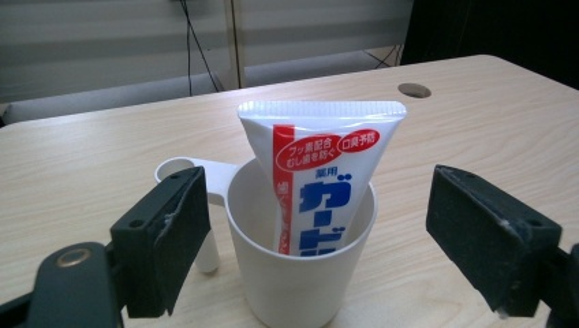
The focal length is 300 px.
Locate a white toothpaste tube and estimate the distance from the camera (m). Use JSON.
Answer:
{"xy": [321, 185], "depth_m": 0.112}

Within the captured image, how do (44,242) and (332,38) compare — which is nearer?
(44,242)

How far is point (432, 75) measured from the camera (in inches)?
18.85

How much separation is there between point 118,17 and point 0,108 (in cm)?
60.9

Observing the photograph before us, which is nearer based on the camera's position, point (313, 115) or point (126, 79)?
point (313, 115)

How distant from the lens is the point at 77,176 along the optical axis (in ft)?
0.952

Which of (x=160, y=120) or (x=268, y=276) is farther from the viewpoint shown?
(x=160, y=120)

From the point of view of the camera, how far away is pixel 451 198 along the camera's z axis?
0.271 ft

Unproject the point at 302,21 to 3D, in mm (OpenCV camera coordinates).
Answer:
(59, -666, 1375)

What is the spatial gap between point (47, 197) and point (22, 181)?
0.041 meters

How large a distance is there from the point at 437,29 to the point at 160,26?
3.964ft

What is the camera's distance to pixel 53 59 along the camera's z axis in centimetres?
112.7

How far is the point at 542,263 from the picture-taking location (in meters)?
0.062

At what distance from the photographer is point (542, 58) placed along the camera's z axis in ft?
3.413

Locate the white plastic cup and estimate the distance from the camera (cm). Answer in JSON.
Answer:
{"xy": [301, 272], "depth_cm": 13.0}

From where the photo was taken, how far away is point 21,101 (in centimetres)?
118.0

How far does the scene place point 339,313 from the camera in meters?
0.199

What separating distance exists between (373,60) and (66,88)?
1.493m

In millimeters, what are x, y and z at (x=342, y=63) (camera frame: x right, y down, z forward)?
(283, -544, 1599)
